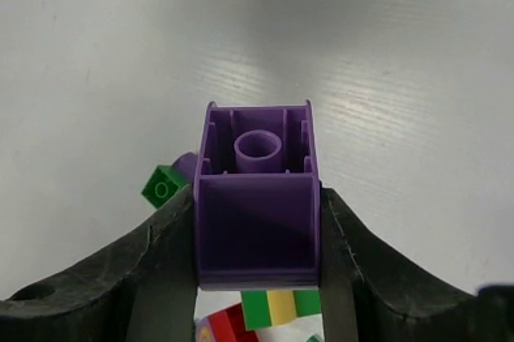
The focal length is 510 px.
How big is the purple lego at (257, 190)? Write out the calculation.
True size ≈ 5.3 cm
Endpoints: (257, 107), (257, 287)
Size in the image = 287 - 107 = 180 px
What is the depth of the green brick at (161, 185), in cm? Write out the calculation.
True size ≈ 3.7 cm
Endpoints: (147, 200), (176, 171)
Size in the image = sqrt((176 - 147)^2 + (200 - 171)^2) = 41 px
Depth = focal length * true size / size in the image = 510 * 3.7 / 41 = 46.0 cm
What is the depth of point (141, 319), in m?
0.08
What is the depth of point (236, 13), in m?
0.47
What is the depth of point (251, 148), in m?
0.15
